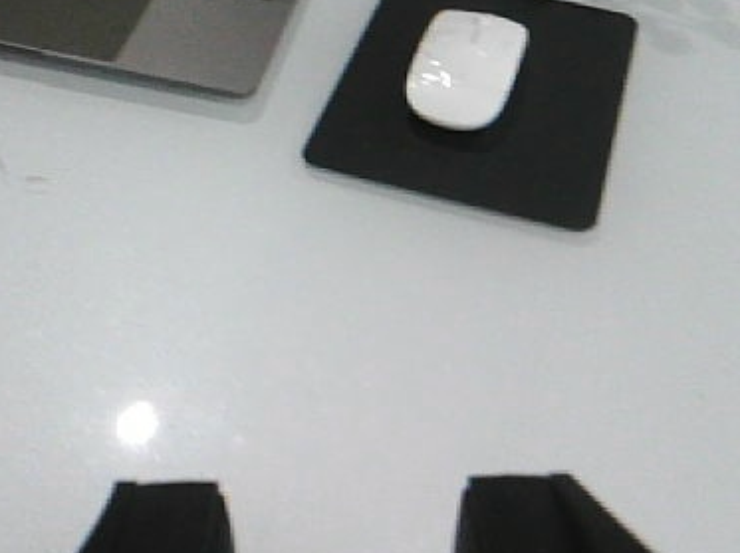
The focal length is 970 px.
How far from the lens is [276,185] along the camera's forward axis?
0.52 m

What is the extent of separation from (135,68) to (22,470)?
0.26 meters

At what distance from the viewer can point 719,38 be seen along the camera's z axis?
644 millimetres

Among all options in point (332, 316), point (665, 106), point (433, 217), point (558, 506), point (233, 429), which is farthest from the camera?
point (665, 106)

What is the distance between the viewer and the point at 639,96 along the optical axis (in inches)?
23.55

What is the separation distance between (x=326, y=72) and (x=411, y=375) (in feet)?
0.73

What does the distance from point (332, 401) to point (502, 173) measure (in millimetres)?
177

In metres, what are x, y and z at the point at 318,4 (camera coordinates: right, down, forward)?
(-0.033, -0.175, 0.632)

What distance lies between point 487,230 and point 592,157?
0.285ft

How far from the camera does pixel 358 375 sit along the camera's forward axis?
1.458 feet

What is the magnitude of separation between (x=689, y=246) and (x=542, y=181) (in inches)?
3.26

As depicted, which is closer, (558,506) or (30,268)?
(558,506)

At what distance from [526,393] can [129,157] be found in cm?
24.5

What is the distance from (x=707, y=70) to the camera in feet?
2.04

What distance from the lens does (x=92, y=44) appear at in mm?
568

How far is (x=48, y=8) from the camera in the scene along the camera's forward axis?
586mm

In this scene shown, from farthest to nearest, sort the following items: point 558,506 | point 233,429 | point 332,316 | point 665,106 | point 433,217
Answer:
point 665,106 → point 433,217 → point 332,316 → point 233,429 → point 558,506

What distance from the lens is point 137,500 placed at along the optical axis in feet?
0.35

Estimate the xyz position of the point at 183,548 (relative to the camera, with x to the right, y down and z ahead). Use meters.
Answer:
(-0.019, 0.027, 0.097)

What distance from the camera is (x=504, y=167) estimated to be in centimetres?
54.3

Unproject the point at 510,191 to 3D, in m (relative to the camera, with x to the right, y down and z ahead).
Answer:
(0.075, -0.046, 0.530)

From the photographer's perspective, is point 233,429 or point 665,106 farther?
point 665,106

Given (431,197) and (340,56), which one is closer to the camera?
(431,197)
